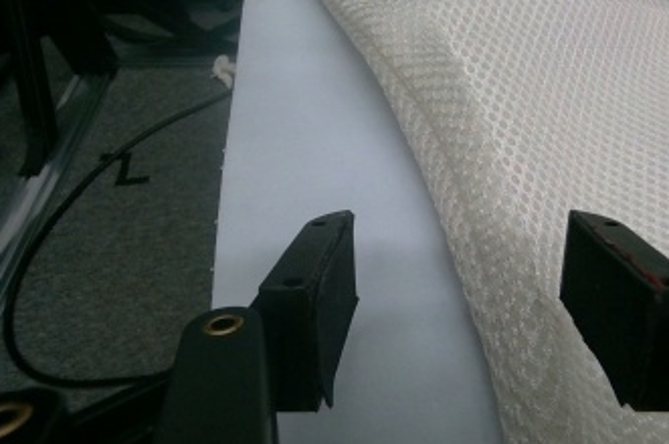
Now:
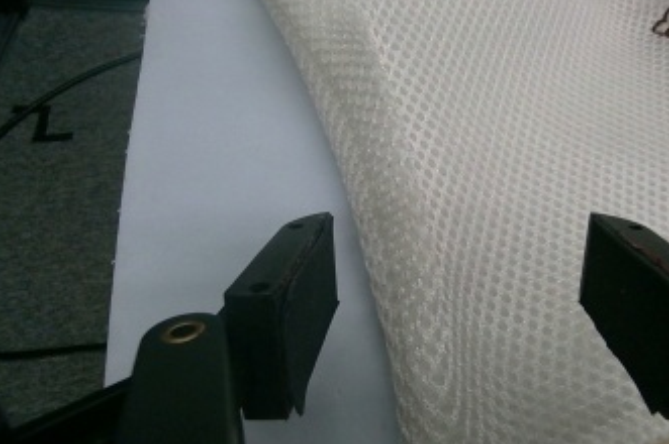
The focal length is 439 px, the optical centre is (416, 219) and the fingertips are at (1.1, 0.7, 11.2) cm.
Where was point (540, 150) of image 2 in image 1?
[625, 156]
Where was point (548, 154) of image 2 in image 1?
[634, 160]
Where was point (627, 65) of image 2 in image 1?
out of view
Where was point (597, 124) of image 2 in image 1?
out of view
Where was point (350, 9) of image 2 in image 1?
[430, 25]
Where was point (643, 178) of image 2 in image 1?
out of view
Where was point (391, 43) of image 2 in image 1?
[470, 56]
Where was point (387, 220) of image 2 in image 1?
[479, 223]
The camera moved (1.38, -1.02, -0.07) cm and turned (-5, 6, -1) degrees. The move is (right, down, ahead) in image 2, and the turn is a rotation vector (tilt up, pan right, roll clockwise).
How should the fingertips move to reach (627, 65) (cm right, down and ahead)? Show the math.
Match in image 1: out of view, so can't triangulate
Depth by eye ≈ 19.7 cm
Right of the camera ≈ 9.6 cm
Down from the camera ≈ -7.0 cm
Offset = (right, down, depth) - fingertips = (9.6, -7.0, 19.7) - (1.1, 0.7, 11.2) = (8.5, -7.7, 8.5) cm
Between the fingers? no
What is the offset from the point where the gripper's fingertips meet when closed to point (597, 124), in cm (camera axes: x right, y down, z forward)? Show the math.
Match in image 1: out of view, so can't triangulate
Depth by eye ≈ 17.5 cm
Right of the camera = (x - centre x) * depth / focal length = (597 - 416) * 17.5 / 439 = 7.2 cm
Down from the camera = (y - centre y) * depth / focal length = (124 - 219) * 17.5 / 439 = -3.8 cm
Offset = (right, down, depth) - fingertips = (7.2, -3.8, 17.5) - (1.1, 0.7, 11.2) = (6.1, -4.5, 6.3) cm
Between the fingers? no
